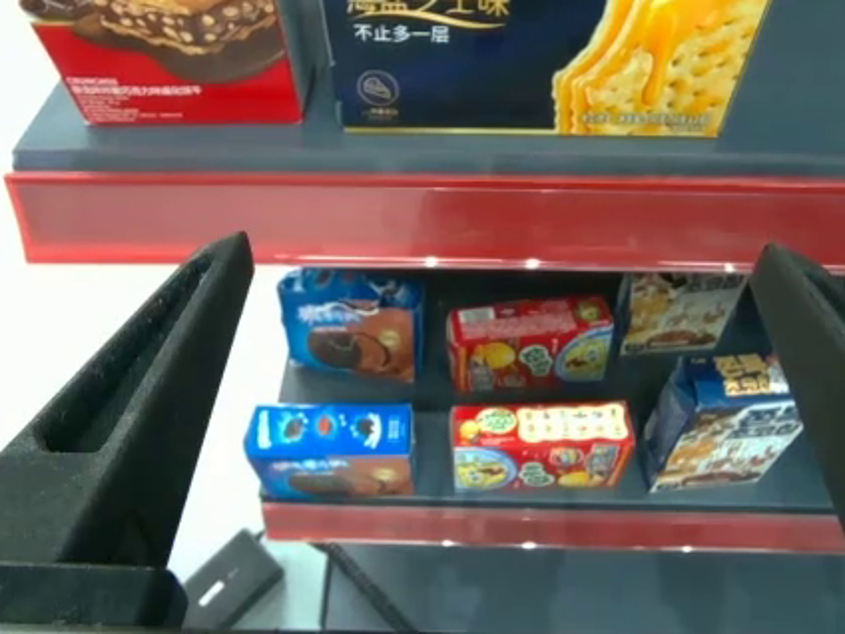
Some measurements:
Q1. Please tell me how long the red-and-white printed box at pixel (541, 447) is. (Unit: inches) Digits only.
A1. 5.4

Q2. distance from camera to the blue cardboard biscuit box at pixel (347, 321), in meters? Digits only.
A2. 0.564

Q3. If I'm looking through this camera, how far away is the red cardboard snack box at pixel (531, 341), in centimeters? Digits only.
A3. 55.0

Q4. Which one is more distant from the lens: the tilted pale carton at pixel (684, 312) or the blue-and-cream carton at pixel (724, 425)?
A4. tilted pale carton

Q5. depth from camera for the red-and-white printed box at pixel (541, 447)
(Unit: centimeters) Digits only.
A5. 49.2

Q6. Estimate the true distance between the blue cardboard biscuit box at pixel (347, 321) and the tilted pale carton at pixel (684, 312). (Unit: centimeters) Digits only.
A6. 29.3

